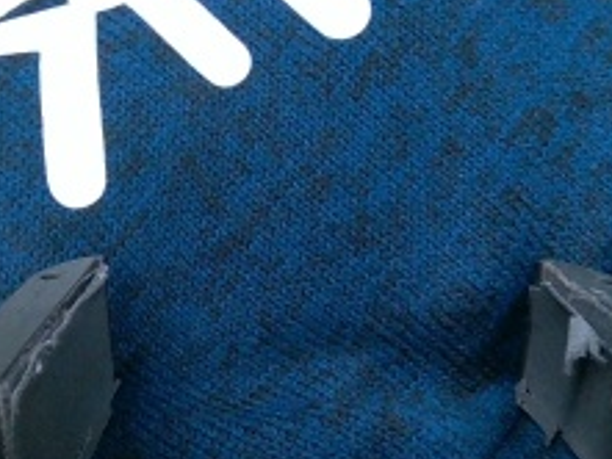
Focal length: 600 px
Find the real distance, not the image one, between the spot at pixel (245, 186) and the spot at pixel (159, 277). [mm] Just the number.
27
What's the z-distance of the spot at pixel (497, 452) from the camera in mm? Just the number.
93
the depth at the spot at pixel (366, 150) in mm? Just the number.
134
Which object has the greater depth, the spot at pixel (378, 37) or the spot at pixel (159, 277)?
spot at pixel (378, 37)
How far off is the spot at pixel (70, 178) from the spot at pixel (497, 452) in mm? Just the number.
99
